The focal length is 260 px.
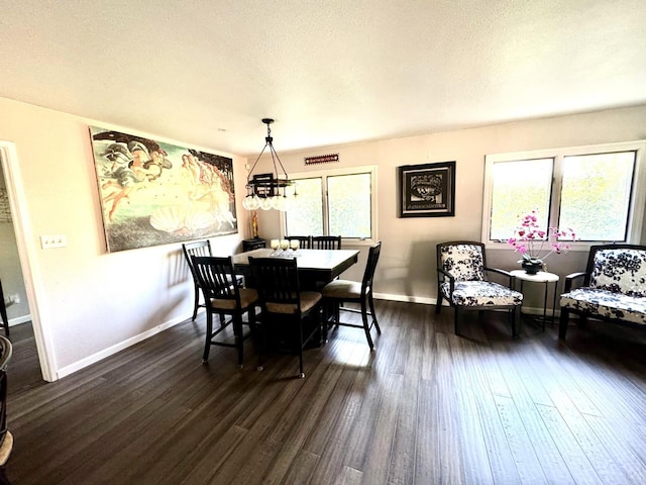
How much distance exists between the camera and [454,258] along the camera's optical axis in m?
3.39

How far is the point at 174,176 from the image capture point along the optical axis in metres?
3.35

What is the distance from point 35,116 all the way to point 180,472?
293 centimetres

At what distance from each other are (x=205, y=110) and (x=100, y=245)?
1.72 meters

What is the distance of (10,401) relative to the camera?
6.71 ft

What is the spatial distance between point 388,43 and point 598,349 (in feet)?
10.8

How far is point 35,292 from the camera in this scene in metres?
2.21

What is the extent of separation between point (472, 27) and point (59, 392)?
3.90 metres

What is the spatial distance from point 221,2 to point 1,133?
2.20 m

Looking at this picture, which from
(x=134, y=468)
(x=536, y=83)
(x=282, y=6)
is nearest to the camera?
(x=282, y=6)

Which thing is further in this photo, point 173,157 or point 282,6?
point 173,157

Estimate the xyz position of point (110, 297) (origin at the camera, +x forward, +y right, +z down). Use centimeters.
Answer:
(274, -222, 57)

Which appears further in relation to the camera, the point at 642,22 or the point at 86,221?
the point at 86,221

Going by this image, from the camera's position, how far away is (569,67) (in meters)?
1.85

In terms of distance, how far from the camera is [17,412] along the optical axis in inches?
76.3

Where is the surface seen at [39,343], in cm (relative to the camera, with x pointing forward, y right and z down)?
(228, -246, 87)

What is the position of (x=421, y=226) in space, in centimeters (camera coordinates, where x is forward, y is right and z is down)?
(374, 140, -22)

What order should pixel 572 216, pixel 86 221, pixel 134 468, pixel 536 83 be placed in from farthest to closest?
1. pixel 572 216
2. pixel 86 221
3. pixel 536 83
4. pixel 134 468

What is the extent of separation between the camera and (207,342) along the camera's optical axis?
2512 millimetres

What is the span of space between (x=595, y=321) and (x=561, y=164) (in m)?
1.89

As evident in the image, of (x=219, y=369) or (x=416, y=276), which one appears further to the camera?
(x=416, y=276)

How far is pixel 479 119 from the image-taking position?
3006 mm

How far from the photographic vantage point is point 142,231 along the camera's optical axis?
3.01 m
